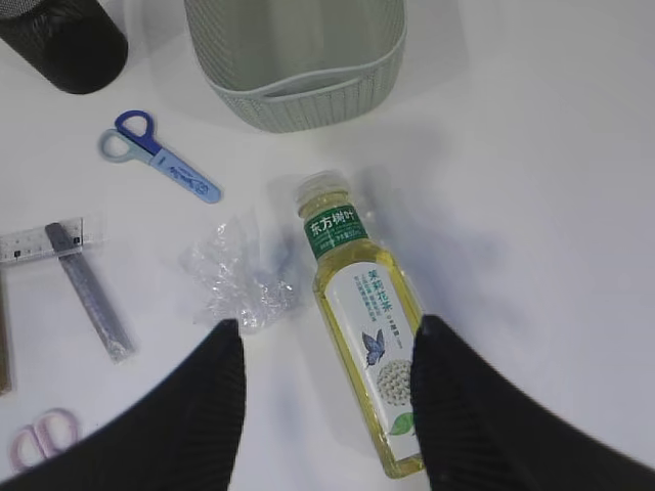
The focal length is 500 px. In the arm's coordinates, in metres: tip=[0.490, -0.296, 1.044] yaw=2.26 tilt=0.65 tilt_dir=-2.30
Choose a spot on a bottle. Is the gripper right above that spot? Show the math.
Bottle: pixel (363, 318)
Where the gripper would land: (357, 335)
Gap right in the picture ≈ 0.005 m
Gap up in the picture ≈ 0.010 m
Picture right, in the arm's axes = (cos(yaw), sin(yaw)) = (cos(2.26), sin(2.26)) = (-0.636, 0.772)
Picture up, in the arm's axes = (-sin(yaw), cos(yaw)) = (-0.772, -0.636)
Move = gap right * picture right + gap up * picture up = 0.005 * (-0.636, 0.772) + 0.010 * (-0.772, -0.636) = (-0.011, -0.003) m
Goal = tip + move = (0.490, -0.296) + (-0.011, -0.003) = (0.479, -0.299) m
Distance to move = sqrt((-0.011)^2 + (-0.003)^2) = 0.011 m
Lined up (within 0.02 m)? 0.011 < 0.02, so yes
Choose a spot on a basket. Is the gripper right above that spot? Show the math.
Basket: pixel (298, 61)
Where the gripper would land: (357, 335)
Gap right in the picture ≈ -0.049 m
Gap up in the picture ≈ 0.236 m
Picture right, in the arm's axes = (cos(yaw), sin(yaw)) = (cos(2.26), sin(2.26)) = (-0.636, 0.772)
Picture up, in the arm's axes = (-sin(yaw), cos(yaw)) = (-0.772, -0.636)
Move = gap right * picture right + gap up * picture up = -0.049 * (-0.636, 0.772) + 0.236 * (-0.772, -0.636) = (-0.151, -0.188) m
Goal = tip + move = (0.490, -0.296) + (-0.151, -0.188) = (0.339, -0.484) m
Distance to move = sqrt((-0.151)^2 + (-0.188)^2) = 0.241 m
Lined up (within 0.02 m)? 0.241 >= 0.02, so no
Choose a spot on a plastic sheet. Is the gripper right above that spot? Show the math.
Plastic sheet: pixel (230, 277)
Where the gripper would land: (357, 335)
Gap right in the picture ≈ -0.102 m
Gap up in the picture ≈ 0.046 m
Picture right, in the arm's axes = (cos(yaw), sin(yaw)) = (cos(2.26), sin(2.26)) = (-0.636, 0.772)
Picture up, in the arm's axes = (-sin(yaw), cos(yaw)) = (-0.772, -0.636)
Move = gap right * picture right + gap up * picture up = -0.102 * (-0.636, 0.772) + 0.046 * (-0.772, -0.636) = (0.029, -0.108) m
Goal = tip + move = (0.490, -0.296) + (0.029, -0.108) = (0.519, -0.404) m
Distance to move = sqrt(0.029^2 + (-0.108)^2) = 0.112 m
Lined up (within 0.02 m)? 0.112 >= 0.02, so no
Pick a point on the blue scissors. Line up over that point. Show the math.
Blue scissors: pixel (159, 158)
Where the gripper would land: (357, 335)
Gap right in the picture ≈ -0.167 m
Gap up in the picture ≈ 0.149 m
Picture right, in the arm's axes = (cos(yaw), sin(yaw)) = (cos(2.26), sin(2.26)) = (-0.636, 0.772)
Picture up, in the arm's axes = (-sin(yaw), cos(yaw)) = (-0.772, -0.636)
Move = gap right * picture right + gap up * picture up = -0.167 * (-0.636, 0.772) + 0.149 * (-0.772, -0.636) = (-0.009, -0.224) m
Goal = tip + move = (0.490, -0.296) + (-0.009, -0.224) = (0.481, -0.520) m
Distance to move = sqrt((-0.009)^2 + (-0.224)^2) = 0.224 m
Lined up before the move (within 0.02 m)? 0.224 >= 0.02, so no
